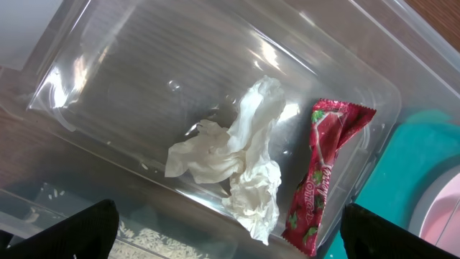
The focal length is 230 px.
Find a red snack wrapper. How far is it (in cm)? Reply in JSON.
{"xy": [325, 173], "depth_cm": 19.7}
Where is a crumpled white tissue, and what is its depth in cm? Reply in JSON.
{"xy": [241, 165], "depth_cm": 17.6}
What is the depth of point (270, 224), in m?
0.185
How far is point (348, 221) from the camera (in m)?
0.091
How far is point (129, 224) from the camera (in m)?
0.212
